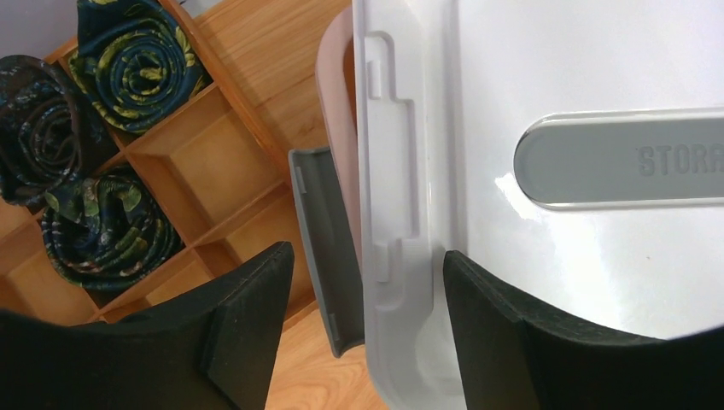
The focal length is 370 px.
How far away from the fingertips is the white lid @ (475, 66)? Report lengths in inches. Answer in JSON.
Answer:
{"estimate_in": 3.4}
